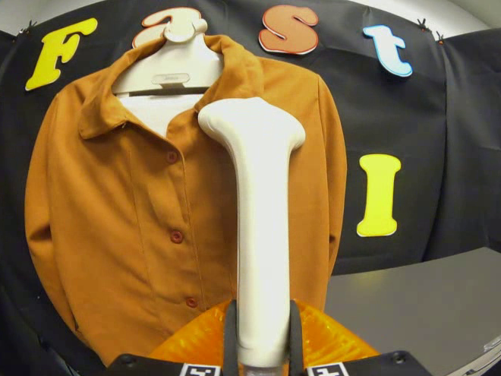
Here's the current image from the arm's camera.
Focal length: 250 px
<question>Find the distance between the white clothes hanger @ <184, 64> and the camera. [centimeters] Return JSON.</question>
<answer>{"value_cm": 26.4}</answer>
